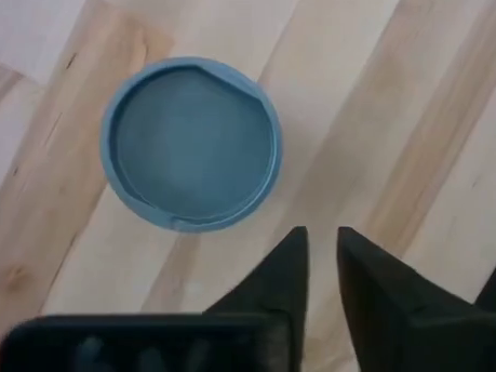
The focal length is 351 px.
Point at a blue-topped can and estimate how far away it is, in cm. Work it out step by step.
Pixel: (191, 143)
Edge pixels: (100, 144), (281, 144)
Size in the image = 281 - 100 = 181 px
True size ~ 6.3 cm
Distance = focal length * true size / size in the image = 351 * 6.3 / 181 = 12.2 cm
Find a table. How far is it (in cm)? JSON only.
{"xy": [462, 123], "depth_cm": 20.9}
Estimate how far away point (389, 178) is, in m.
0.207
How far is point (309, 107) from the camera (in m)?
0.191
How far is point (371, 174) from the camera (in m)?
0.205
